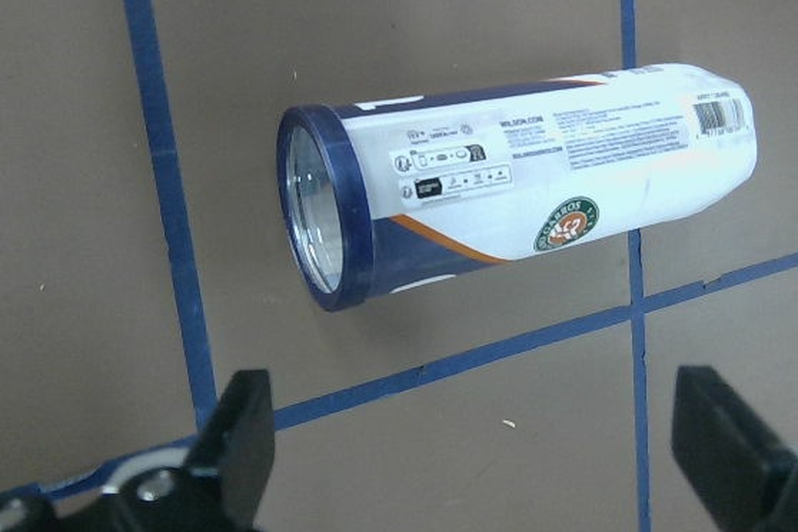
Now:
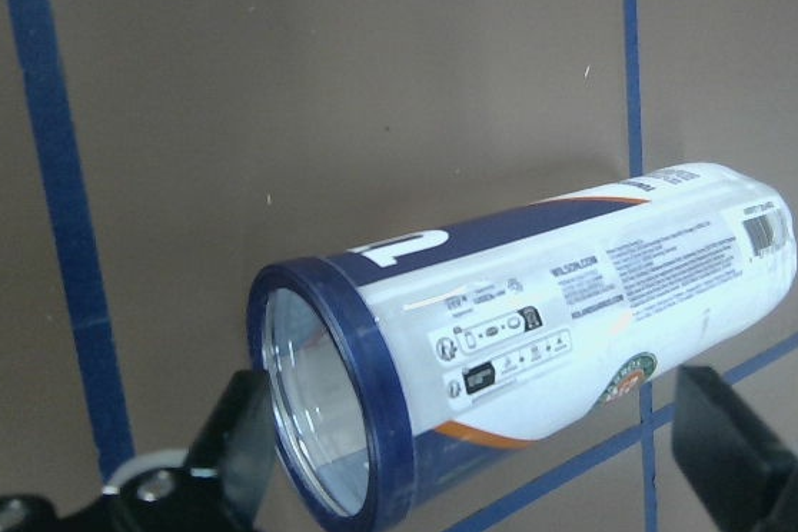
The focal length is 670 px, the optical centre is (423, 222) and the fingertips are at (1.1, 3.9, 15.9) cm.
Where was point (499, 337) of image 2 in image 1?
[448, 162]
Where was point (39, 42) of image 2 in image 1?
out of view
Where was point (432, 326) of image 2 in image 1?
[393, 148]
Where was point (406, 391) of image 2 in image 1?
[368, 187]
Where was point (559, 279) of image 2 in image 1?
[505, 129]
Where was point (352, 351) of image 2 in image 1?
[329, 154]
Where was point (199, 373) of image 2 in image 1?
[241, 200]
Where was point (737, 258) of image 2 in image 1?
[682, 133]
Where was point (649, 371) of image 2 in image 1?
[593, 217]
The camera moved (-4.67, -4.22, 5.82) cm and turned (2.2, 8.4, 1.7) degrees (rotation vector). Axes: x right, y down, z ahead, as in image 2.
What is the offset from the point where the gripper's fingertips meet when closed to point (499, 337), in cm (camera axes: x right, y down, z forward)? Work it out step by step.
In image 1: (448, 162)
Lens distortion: small
With the camera's turn undone = (448, 162) rotated by (-2.2, -8.4, -1.7) degrees = (348, 188)
Parallax in x = 348 − 499 = -151 px
Pixels from centre = 348 − 423 = -75 px
Depth = (focal length × move right − pixels from centre × move ahead) ÷ parallax = (670 × (-4.67) − (-75) × 5.82) ÷ (-151) = (-3128.9 − (-436.5)) ÷ (-151) = -2692.4 ÷ (-151) = 17.8 cm
Right of the camera = (x − centre x) × depth ÷ focal length = (499 − 423) × 17.8 ÷ 670 = 2.0 cm
Down from the camera = (y − centre y) × depth ÷ focal length = (337 − 222) × 17.8 ÷ 670 = 3.1 cm
Offset = (right, down, depth) − fingertips = (2.0, 3.1, 17.8) − (1.1, 3.9, 15.9) = (0.9, -0.8, 1.9) cm
Between the fingers? no
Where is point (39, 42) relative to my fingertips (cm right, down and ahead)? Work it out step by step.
In image 1: out of view, so can't triangulate
Depth ≈ 17.6 cm
Right of the camera = (x − centre x) × depth ÷ focal length = (39 − 423) × 17.6 ÷ 670 = -10.1 cm
Down from the camera = (y − centre y) × depth ÷ focal length = (42 − 222) × 17.6 ÷ 670 = -4.7 cm
Offset = (right, down, depth) − fingertips = (-10.1, -4.7, 17.6) − (1.1, 3.9, 15.9) = (-11.2, -8.6, 1.7) cm
Between the fingers? no
